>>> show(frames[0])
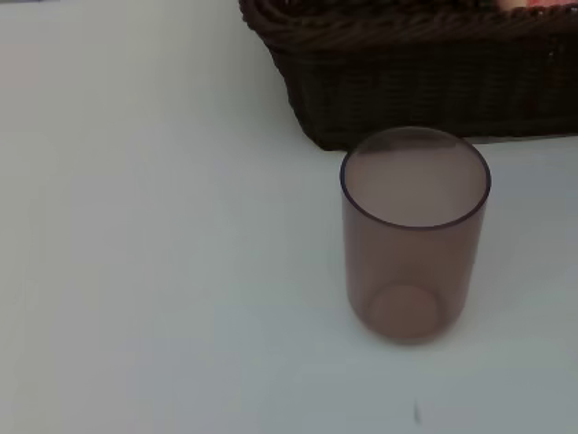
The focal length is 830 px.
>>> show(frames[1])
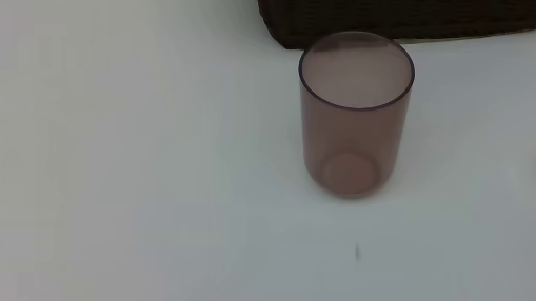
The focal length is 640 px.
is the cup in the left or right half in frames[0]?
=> right
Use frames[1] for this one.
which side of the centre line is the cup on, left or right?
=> right
